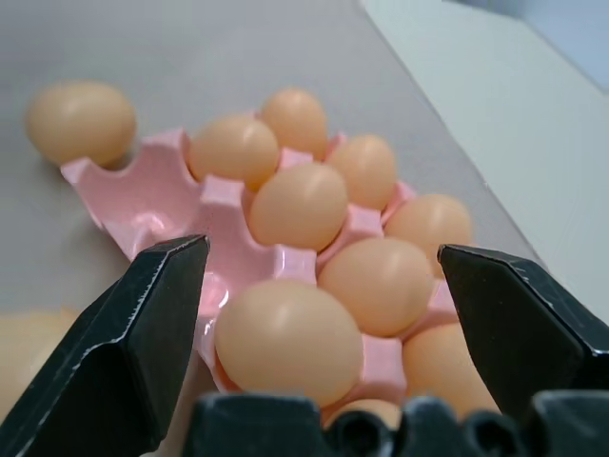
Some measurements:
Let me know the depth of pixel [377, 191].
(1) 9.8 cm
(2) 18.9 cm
2
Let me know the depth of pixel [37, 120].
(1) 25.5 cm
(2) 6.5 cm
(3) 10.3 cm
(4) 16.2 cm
4
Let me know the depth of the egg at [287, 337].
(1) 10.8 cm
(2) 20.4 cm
1
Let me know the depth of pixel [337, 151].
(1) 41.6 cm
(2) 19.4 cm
2
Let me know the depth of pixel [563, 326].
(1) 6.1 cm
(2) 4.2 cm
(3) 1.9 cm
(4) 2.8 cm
1
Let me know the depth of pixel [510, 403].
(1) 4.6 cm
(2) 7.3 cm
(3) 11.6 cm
2
